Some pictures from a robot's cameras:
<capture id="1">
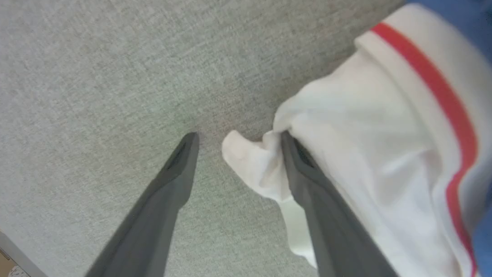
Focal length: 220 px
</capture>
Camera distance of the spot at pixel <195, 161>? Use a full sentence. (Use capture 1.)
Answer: The spot at pixel <195, 161> lies at roughly 3.6 inches from the camera.
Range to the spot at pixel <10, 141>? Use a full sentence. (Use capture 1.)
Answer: The camera depth at the spot at pixel <10, 141> is 4.4 inches.
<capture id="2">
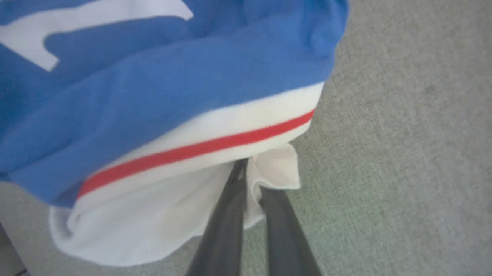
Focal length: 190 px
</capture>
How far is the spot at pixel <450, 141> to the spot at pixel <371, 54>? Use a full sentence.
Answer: Taking depth into account, the spot at pixel <450, 141> and the spot at pixel <371, 54> are 2.4 inches apart.
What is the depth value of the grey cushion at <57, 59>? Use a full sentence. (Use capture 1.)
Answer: The depth of the grey cushion at <57, 59> is 3.3 inches.
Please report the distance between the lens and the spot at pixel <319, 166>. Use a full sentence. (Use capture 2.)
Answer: The spot at pixel <319, 166> has a depth from the camera of 3.7 inches.
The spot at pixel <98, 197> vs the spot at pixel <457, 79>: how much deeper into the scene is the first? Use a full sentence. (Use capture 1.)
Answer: The distance from the camera to the spot at pixel <98, 197> exceeds that to the spot at pixel <457, 79> by 2.1 inches.
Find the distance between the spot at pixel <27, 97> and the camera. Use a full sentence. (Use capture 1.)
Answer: In camera coordinates, the spot at pixel <27, 97> has a depth of 3.7 inches.
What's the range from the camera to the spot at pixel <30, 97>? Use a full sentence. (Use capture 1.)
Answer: From where the picture was taken, the spot at pixel <30, 97> is about 3.7 inches away.
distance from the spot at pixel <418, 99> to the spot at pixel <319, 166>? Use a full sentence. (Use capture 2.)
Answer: The spot at pixel <418, 99> and the spot at pixel <319, 166> sit about 2.3 inches from each other.
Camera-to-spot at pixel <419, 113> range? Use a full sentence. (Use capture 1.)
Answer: Seen from the camera, the spot at pixel <419, 113> lies at a depth of 2.8 inches.
